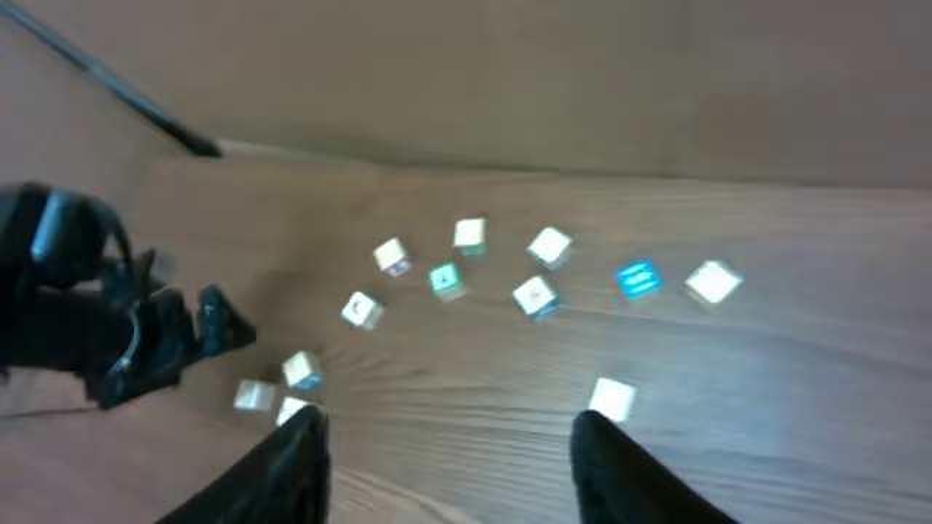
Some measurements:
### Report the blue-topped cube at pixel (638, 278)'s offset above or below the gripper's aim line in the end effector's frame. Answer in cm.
down by 13.0

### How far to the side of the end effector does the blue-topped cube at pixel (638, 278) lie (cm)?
right by 16.4

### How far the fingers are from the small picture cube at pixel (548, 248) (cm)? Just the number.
40.8

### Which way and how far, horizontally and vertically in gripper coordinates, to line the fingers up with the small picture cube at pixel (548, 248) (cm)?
right by 8.7 and down by 12.1

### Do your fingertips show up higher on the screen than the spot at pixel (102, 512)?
yes

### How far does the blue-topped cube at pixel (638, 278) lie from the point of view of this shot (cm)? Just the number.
44.4

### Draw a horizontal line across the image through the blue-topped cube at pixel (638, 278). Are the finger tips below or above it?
below

